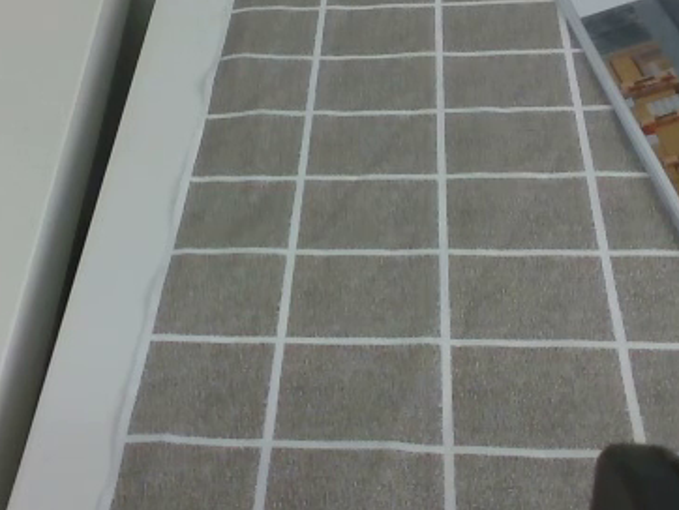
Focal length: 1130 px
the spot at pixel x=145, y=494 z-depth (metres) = 0.299
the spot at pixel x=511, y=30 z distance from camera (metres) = 0.456
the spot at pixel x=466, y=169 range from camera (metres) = 0.392
